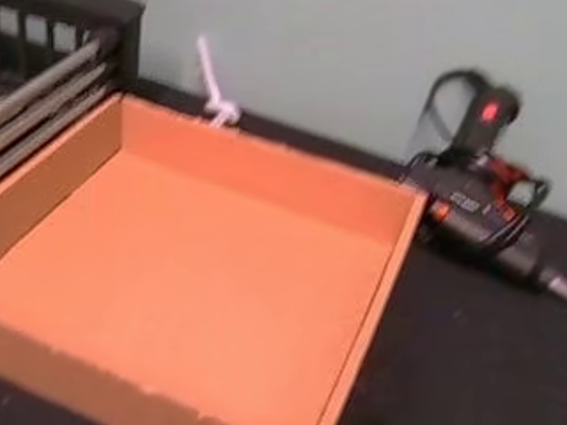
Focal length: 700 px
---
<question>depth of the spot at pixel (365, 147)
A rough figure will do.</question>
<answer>53 centimetres</answer>
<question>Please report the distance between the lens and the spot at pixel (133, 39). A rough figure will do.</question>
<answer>44 centimetres</answer>
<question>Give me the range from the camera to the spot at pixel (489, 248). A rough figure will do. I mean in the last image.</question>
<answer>40 centimetres</answer>
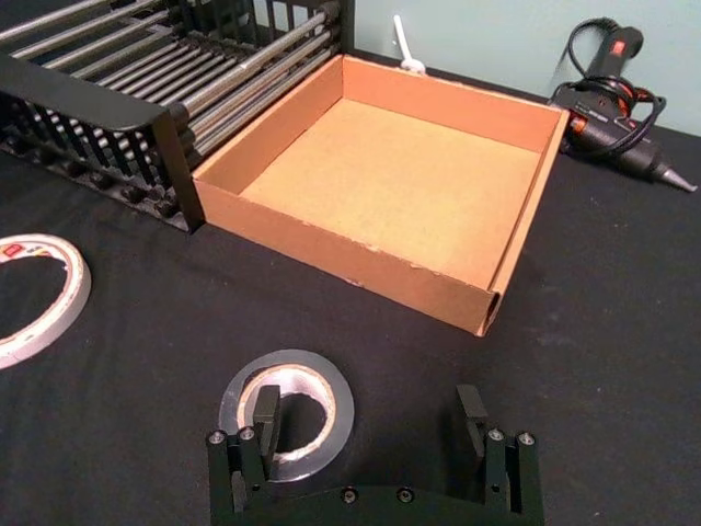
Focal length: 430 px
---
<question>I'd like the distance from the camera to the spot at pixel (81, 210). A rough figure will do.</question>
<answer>31 centimetres</answer>
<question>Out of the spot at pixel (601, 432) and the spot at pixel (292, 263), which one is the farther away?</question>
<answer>The spot at pixel (292, 263)</answer>
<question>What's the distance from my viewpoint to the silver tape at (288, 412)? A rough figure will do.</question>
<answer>21 centimetres</answer>
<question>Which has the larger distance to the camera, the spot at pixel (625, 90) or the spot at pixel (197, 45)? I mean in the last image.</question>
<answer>The spot at pixel (197, 45)</answer>
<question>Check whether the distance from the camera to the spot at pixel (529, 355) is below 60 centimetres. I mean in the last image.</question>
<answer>Yes</answer>
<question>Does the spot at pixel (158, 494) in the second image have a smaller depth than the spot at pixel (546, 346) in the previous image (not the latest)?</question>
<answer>Yes</answer>
